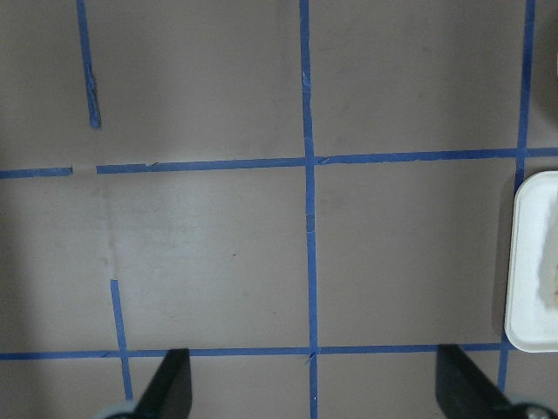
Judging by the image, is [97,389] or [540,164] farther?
[97,389]

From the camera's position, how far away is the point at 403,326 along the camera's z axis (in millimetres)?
503

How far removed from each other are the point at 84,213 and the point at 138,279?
103 millimetres

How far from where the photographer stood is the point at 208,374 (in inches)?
20.70

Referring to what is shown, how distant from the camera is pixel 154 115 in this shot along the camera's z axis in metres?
0.46

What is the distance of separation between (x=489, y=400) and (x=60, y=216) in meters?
0.50

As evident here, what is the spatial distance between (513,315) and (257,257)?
0.32 m

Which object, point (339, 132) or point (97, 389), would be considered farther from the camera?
point (97, 389)

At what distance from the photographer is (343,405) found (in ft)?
1.74

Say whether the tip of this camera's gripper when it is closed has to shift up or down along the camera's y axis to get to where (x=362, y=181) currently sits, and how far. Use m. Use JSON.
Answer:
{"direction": "up", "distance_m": 0.090}

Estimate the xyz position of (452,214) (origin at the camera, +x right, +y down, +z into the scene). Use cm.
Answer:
(19.7, 0.9, 47.1)

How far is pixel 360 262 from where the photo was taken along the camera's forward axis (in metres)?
0.49

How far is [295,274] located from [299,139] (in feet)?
0.54

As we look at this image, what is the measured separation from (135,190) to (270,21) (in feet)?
0.81

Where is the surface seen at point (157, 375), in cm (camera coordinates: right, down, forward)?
(-4.0, 5.3, 12.6)

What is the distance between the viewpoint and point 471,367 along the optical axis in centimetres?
12.6

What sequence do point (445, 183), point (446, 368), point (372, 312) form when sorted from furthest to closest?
point (372, 312) → point (445, 183) → point (446, 368)

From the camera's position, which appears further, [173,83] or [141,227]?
[141,227]

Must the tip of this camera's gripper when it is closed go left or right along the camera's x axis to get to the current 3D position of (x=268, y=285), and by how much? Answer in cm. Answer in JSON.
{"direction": "left", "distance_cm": 3.1}

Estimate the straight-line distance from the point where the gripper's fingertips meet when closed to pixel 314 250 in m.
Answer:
0.33

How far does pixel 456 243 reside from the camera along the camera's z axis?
18.84 inches

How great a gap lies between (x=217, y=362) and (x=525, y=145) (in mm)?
454

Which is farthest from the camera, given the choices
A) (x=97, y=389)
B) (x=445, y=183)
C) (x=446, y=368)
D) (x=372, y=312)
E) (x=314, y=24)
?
(x=97, y=389)

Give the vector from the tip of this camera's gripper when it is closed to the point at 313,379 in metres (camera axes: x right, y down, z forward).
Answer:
(0.027, 0.163, 0.362)

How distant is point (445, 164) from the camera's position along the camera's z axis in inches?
18.10

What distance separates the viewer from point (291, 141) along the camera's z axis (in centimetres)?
46.1

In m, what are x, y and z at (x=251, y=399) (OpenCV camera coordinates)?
(-0.043, 0.254, 0.532)
